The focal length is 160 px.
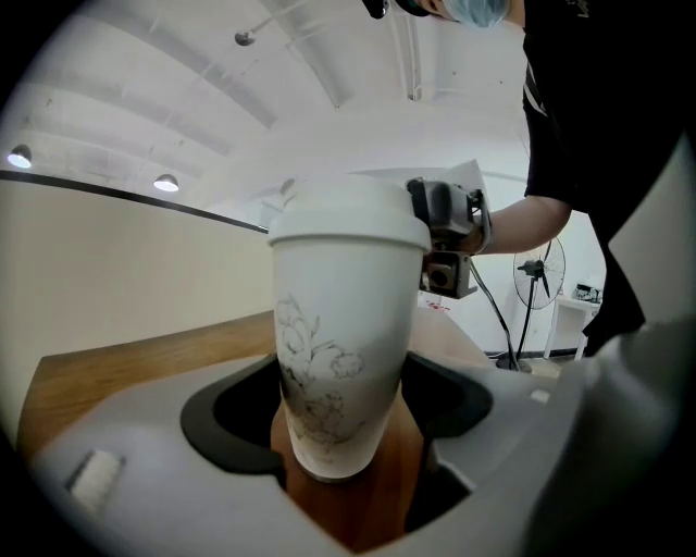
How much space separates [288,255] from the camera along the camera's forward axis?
6.2 centimetres

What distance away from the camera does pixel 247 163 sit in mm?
2757

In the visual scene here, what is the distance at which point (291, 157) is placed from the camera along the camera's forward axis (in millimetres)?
2379

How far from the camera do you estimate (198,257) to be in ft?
1.025

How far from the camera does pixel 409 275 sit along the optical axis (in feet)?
0.215

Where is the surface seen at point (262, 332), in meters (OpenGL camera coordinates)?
(-0.198, -0.137, -0.359)

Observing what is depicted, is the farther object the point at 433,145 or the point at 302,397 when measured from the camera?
the point at 433,145

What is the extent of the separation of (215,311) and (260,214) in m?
3.896

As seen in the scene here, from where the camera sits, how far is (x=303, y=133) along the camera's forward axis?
7.484 feet

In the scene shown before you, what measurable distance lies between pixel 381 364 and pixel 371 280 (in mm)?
39

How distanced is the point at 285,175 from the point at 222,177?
2.131 m

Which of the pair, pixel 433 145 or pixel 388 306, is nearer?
pixel 388 306

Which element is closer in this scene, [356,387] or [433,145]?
[356,387]

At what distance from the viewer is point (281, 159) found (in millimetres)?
2459

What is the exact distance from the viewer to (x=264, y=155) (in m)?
2.591

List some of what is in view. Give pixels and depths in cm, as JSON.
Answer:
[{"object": "white bottle", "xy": [343, 349], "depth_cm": 6.1}]

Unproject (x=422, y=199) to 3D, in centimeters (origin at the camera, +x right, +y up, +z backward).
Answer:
(3.8, 3.7, -7.2)

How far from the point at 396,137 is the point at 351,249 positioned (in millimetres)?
2670
